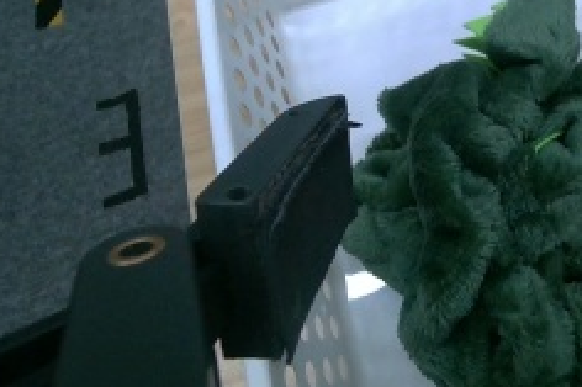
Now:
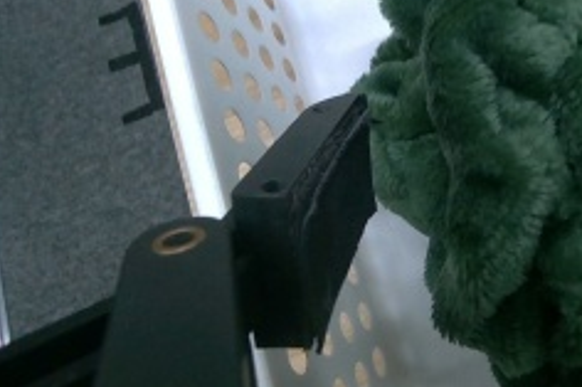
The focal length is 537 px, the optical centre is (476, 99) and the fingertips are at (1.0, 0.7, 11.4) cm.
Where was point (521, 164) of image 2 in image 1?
[474, 221]
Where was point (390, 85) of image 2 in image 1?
[382, 168]
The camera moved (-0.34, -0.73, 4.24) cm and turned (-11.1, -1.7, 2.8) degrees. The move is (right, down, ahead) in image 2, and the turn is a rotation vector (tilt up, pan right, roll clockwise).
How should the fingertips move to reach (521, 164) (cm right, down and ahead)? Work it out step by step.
Match in image 1: (474, 221)
Lens distortion: small
Without the rotation = (474, 221) rotated by (11.1, 1.7, -2.8) degrees = (493, 115)
Disparity in y = 115 - 164 = -49 px
Pixels from centre = 115 - 99 = 16 px
Depth = (focal length × move down - pixels from centre × move ahead) / disparity = (537 × (-0.73) - 16 × 4.24) / (-49) = (-392.01 - 67.84) / (-49) = -459.85 / (-49) = 9.4 cm
Right of the camera = (x - centre x) × depth / focal length = (521 - 476) × 9.4 / 537 = 0.8 cm
Down from the camera = (y - centre y) × depth / focal length = (164 - 99) × 9.4 / 537 = 1.1 cm
From the fingertips = (right, down, depth) - fingertips = (0.8, 1.1, 9.4) - (1.0, 0.7, 11.4) = (-0.2, 0.4, -2.0) cm
Between the fingers? yes
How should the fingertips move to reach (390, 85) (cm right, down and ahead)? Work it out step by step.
Match in image 1: (382, 168)
Lens distortion: small
Without the rotation = (382, 168) rotated by (11.1, 1.7, -2.8) degrees = (400, 68)
Disparity in y = 68 - 85 = -17 px
Pixels from centre = 68 - 99 = -31 px
Depth = (focal length × move down - pixels from centre × move ahead) / disparity = (537 × (-0.73) - (-31) × 4.24) / (-17) = (-392.01 - (-131.44)) / (-17) = -260.57 / (-17) = 15.3 cm
Right of the camera = (x - centre x) × depth / focal length = (390 - 476) × 15.3 / 537 = -2.5 cm
Down from the camera = (y - centre y) × depth / focal length = (85 - 99) × 15.3 / 537 = -0.4 cm
From the fingertips = (right, down, depth) - fingertips = (-2.5, -0.4, 15.3) - (1.0, 0.7, 11.4) = (-3.5, -1.1, 3.9) cm
Between the fingers? no
